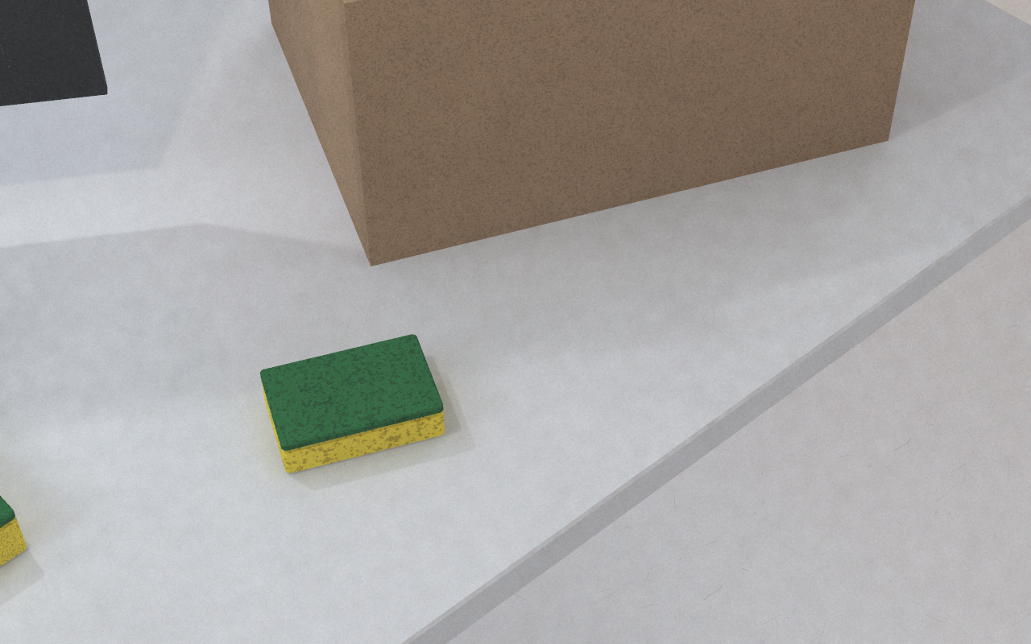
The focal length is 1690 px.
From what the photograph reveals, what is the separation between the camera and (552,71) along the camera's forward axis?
3.625 ft

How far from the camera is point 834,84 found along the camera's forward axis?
1200 millimetres

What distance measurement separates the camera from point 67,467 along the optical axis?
41.41 inches

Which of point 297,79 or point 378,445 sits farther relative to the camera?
point 297,79

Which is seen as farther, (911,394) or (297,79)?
(911,394)

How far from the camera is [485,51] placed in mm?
1076

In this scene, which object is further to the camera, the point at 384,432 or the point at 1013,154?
the point at 1013,154

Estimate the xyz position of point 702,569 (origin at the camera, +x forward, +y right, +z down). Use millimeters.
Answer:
(1873, 207, 274)

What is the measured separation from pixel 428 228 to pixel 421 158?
6.3 cm

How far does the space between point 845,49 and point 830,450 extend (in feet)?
2.919

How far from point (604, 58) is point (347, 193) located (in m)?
0.212

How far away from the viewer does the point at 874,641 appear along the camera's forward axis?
5.924ft

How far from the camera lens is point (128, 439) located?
106.7 cm

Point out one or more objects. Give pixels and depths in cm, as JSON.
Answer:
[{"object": "sponge", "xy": [352, 402], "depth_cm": 104.8}]

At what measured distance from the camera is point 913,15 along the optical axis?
136.8cm

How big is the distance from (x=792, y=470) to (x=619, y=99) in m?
0.923

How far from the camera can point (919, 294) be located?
3.867 feet

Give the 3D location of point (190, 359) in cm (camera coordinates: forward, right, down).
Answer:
(111.4, -21.4, 2.5)
